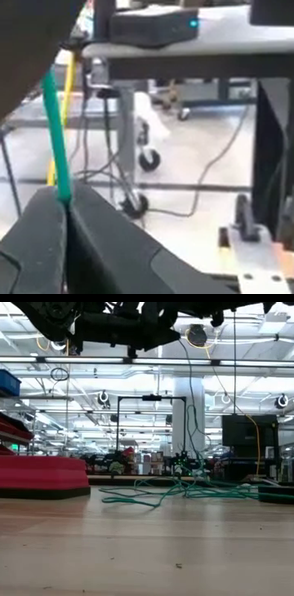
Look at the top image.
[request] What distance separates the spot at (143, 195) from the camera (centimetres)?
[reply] 233.8 centimetres
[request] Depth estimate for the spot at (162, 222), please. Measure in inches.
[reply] 87.1 inches
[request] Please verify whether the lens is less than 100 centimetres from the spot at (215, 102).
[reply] no
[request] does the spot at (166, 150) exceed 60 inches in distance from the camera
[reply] yes
